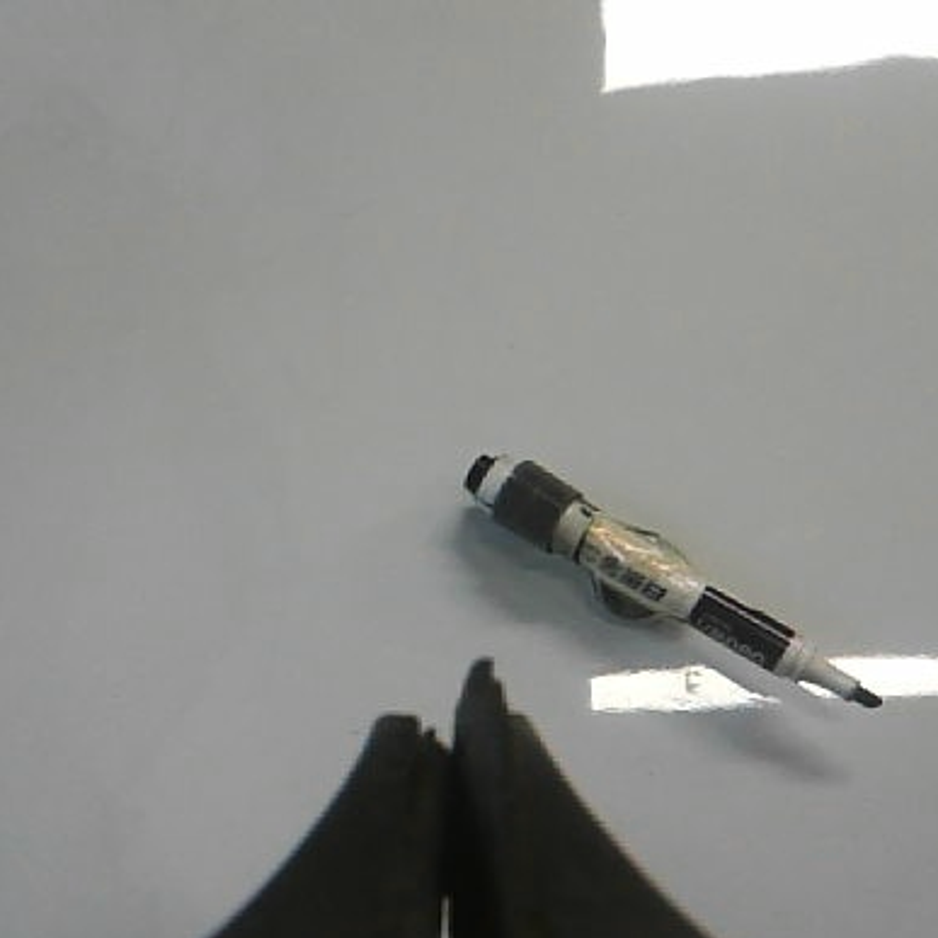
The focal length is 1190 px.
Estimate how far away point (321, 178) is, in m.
0.42
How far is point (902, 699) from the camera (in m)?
0.37
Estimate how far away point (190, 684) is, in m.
0.38
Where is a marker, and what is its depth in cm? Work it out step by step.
Location: (641, 575)
Edge pixels: (478, 460), (785, 677)
Span in pixels = √((785 - 478)² + (677 - 460)²) = 376 px
Physical span ≈ 11.2 cm
Depth = focal length · physical span / span in pixels = 1190 · 11.2 / 376 = 35.4 cm
